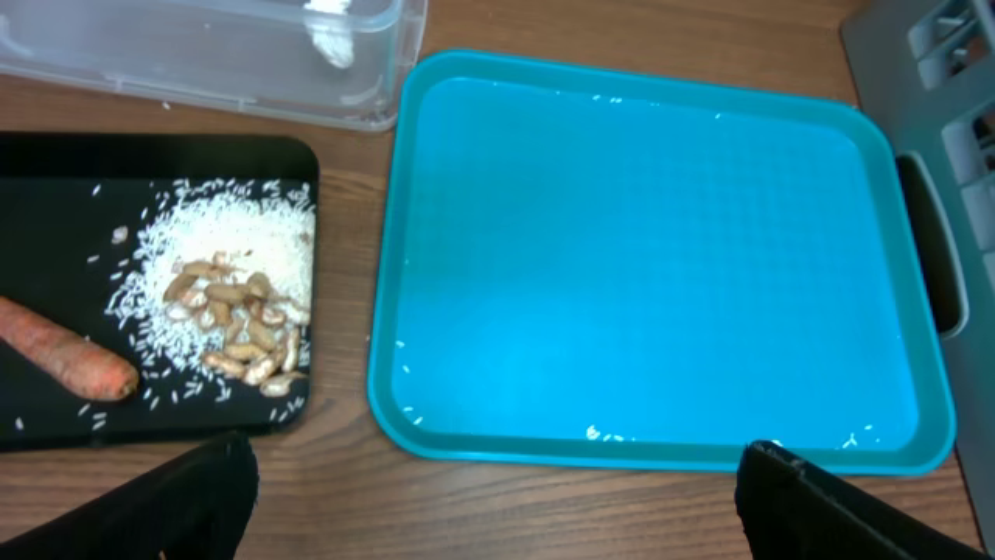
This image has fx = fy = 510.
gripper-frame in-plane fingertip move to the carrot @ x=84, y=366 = Left 23.3 cm, then down 9.4 cm.
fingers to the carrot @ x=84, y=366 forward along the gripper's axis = 15.9 cm.
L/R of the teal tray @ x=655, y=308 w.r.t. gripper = Right.
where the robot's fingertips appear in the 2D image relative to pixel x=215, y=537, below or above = Above.
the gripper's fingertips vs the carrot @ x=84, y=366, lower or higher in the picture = Lower.
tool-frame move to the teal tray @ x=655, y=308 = Right 11.3 cm, then down 10.7 cm, then forward 25.0 cm.
